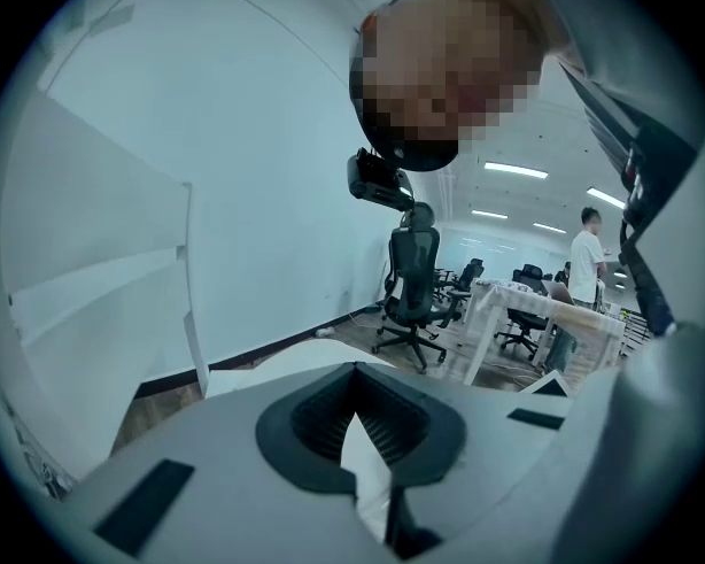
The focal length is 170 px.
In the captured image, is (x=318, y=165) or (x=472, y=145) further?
(x=472, y=145)

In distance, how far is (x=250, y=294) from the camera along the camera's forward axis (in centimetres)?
85.5

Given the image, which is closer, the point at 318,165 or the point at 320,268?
the point at 318,165

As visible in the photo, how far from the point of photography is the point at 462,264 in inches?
222.68

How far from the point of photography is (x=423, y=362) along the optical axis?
43.11 inches

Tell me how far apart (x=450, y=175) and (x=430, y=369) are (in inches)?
137.26

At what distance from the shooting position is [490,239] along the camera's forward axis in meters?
4.98

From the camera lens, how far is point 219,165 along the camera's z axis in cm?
53.7

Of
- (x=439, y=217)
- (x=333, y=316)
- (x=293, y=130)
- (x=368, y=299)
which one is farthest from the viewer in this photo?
(x=439, y=217)

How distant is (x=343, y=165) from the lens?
117.2 cm

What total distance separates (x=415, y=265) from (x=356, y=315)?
103.4 centimetres

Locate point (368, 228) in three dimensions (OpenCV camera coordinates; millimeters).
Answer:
(157, -545, 1698)

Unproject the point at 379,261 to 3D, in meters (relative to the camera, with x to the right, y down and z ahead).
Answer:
(0.333, -0.255, 2.109)

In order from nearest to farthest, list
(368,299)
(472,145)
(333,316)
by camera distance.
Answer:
1. (333,316)
2. (368,299)
3. (472,145)

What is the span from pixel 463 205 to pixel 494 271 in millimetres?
2460

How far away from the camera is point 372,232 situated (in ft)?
5.88

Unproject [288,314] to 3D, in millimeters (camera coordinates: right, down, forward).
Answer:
(-430, 219, 1120)

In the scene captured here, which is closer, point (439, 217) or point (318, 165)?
point (318, 165)

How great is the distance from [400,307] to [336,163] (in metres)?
1.12

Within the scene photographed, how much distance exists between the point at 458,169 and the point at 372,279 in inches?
176.31

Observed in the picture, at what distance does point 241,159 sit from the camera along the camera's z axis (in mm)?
601

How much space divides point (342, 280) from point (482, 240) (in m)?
6.09

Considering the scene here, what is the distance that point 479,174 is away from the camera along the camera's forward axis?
3659 millimetres
